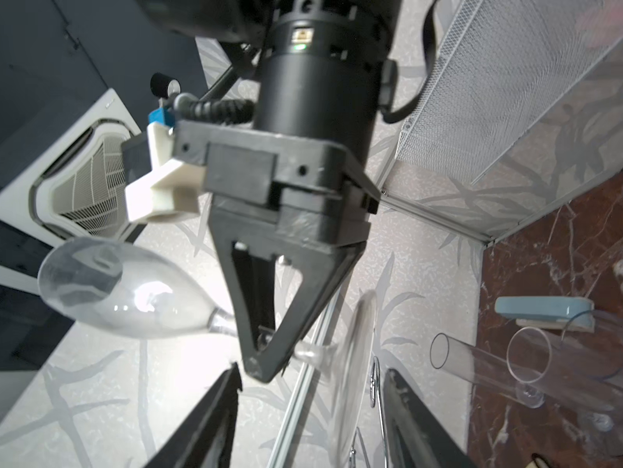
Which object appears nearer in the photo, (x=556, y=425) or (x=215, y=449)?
(x=215, y=449)

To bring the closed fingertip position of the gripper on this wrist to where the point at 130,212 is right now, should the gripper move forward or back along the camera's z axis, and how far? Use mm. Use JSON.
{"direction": "forward", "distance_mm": 58}

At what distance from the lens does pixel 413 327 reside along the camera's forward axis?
2.358ft

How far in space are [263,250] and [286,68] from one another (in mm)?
69

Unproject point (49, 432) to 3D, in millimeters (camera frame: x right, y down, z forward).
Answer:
(-546, 386, 543)

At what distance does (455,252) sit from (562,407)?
45.4cm

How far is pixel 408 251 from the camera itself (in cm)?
81.0

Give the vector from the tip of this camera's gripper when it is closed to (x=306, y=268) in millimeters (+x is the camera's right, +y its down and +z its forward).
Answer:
(-1, -38, 10)

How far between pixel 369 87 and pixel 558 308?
0.533 meters

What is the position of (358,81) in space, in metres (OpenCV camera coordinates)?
(0.018, -0.055, 0.102)

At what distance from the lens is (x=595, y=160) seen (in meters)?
0.544

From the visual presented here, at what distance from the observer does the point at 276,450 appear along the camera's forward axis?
1.824 ft

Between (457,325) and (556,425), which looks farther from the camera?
(457,325)

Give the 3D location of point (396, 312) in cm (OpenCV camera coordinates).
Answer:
(23.6, 20.4, 73.1)

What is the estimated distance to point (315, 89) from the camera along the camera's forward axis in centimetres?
10.0

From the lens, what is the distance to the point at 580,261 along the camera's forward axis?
47.8 centimetres

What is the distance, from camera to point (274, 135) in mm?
80

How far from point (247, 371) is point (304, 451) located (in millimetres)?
590

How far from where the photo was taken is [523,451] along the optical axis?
0.455 meters

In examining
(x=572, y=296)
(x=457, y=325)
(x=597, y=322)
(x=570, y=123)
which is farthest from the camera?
(x=457, y=325)

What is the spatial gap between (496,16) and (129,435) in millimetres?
978

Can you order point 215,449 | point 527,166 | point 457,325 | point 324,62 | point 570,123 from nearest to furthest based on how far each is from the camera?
point 215,449 < point 324,62 < point 570,123 < point 527,166 < point 457,325

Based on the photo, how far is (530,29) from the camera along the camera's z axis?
1.236 ft

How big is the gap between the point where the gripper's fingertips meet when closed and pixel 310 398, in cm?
61.5

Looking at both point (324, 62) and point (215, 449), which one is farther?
point (324, 62)

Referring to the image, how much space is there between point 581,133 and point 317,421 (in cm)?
78.8

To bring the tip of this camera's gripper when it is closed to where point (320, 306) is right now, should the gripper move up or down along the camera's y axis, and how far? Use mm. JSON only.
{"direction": "up", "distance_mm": 22}
